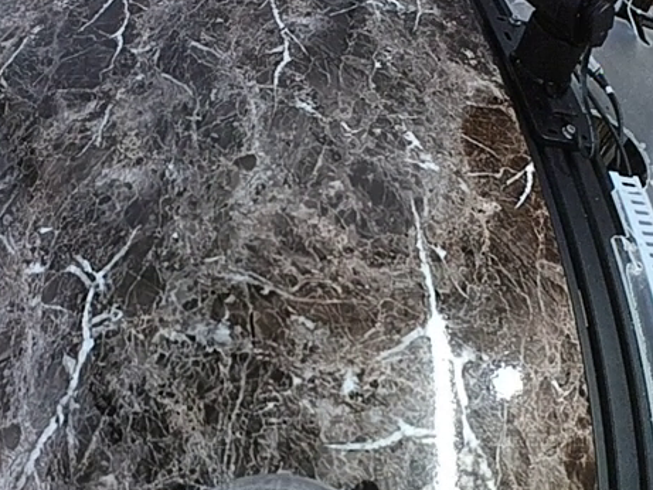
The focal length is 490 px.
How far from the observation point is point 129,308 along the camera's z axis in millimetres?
282

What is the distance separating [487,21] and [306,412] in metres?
0.465

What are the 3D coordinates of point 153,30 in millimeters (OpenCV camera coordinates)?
(-166, -214, 427)

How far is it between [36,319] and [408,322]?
238 mm

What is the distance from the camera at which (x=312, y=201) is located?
0.341 m

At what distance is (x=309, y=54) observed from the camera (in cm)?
42.8

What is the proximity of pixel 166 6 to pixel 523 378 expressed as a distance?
0.475 m

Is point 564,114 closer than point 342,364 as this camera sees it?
No

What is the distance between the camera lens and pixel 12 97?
363 millimetres

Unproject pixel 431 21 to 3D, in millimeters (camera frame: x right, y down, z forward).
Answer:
(119, -241, 486)

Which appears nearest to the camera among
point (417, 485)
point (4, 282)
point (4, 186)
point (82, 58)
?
point (417, 485)

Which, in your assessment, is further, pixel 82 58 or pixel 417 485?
pixel 82 58

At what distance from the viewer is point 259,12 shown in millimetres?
459

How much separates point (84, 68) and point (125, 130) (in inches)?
4.04

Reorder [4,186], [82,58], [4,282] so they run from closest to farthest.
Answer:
[4,282], [4,186], [82,58]

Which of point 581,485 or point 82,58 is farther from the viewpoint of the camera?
point 82,58

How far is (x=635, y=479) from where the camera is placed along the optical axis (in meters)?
0.262

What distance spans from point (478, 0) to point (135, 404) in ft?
1.835

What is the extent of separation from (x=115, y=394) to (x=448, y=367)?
0.201 meters

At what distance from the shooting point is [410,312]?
0.306 meters

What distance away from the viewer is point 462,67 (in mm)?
449

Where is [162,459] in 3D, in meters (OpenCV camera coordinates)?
(-0.088, 0.119, 0.239)

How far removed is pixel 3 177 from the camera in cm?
31.8
